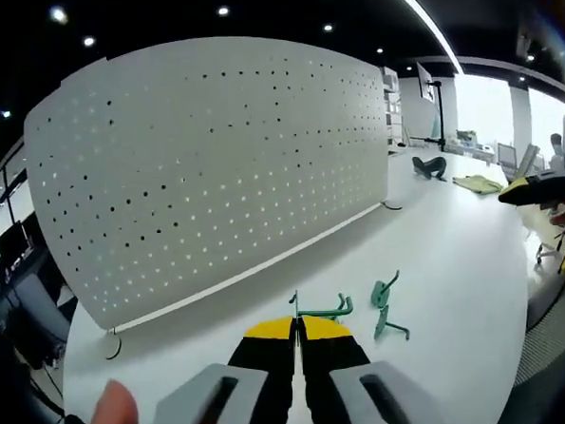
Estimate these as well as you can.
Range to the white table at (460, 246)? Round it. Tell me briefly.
Close to 27 centimetres.

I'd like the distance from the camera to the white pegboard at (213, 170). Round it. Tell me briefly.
Close to 25 centimetres.

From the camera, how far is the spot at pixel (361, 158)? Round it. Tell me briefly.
It's 40 centimetres away.

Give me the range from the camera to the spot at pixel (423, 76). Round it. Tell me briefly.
Looks like 122 centimetres.

